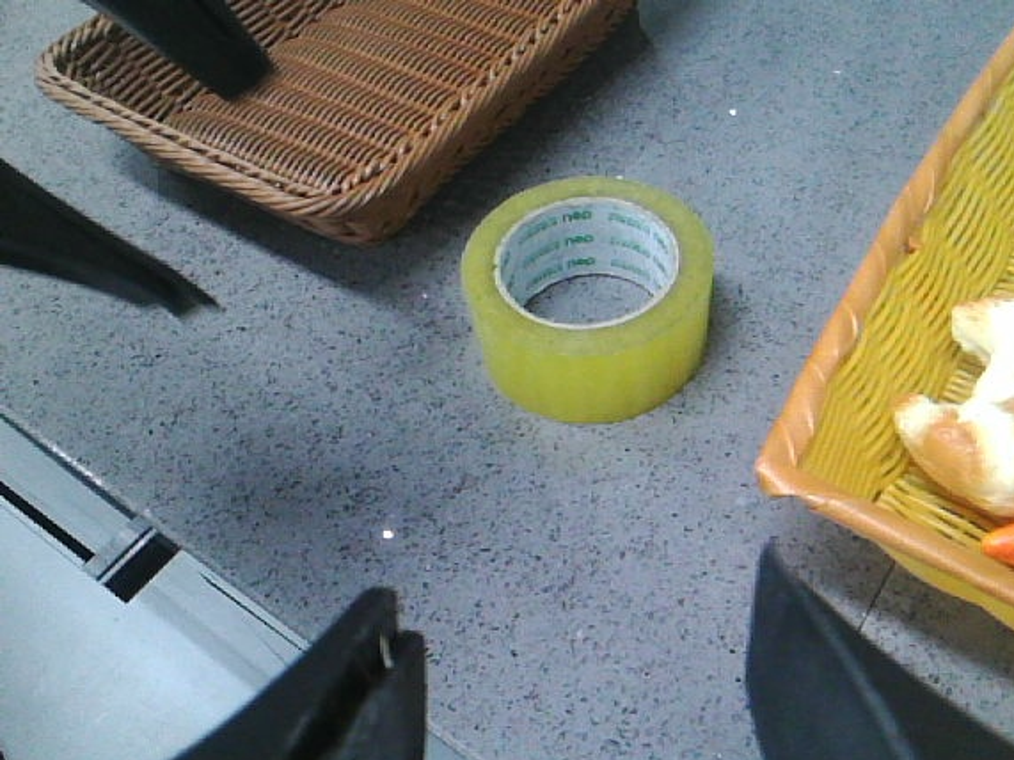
From the look of it, the tape is 36 cm from the camera.
Measured across, the tape comes to 11 cm.
